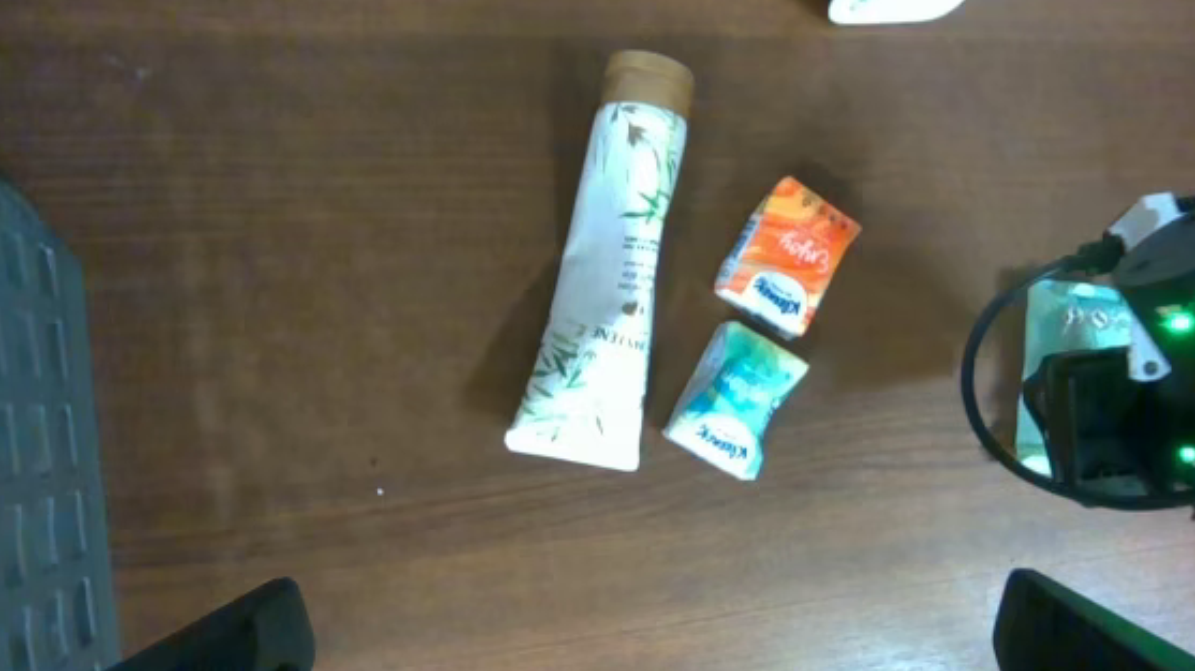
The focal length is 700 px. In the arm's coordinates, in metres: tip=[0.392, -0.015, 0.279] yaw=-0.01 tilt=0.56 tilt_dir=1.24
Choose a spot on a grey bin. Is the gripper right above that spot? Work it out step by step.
Grey bin: at (33, 474)
Going straight down, the gripper lands at: (551, 469)
Offset right in the image ~ -0.201 m
Offset up in the image ~ 0.002 m
Image right, in the arm's axes = (cos(yaw), sin(yaw)) = (cos(-0.01), sin(-0.01)) = (1.000, -0.010)
Image up, in the arm's axes = (-sin(yaw), cos(yaw)) = (0.010, 1.000)
Move = offset right * image right + offset up * image up = -0.201 * (1.000, -0.010) + 0.002 * (0.010, 1.000) = (-0.201, 0.004) m
New position = tip + move = (0.392, -0.015) + (-0.201, 0.004) = (0.191, -0.011) m
Distance to move = sqrt((-0.201)**2 + 0.004**2) = 0.201 m
Lined up (within 0.02 m)? 0.201 >= 0.02, so no
